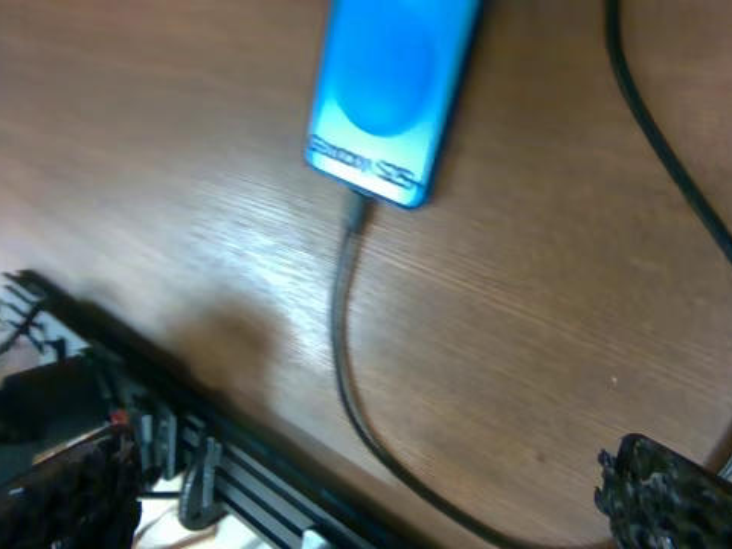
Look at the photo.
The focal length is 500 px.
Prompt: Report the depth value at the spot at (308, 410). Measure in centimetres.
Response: About 31.0 cm.

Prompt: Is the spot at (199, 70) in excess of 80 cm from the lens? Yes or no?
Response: No.

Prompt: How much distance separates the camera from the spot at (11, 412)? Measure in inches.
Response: About 13.1 in.

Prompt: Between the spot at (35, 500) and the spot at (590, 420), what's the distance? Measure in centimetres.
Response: About 20.0 cm.

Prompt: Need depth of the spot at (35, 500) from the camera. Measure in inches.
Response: About 2.7 in.

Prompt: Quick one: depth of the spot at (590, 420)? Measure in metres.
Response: About 0.207 m.

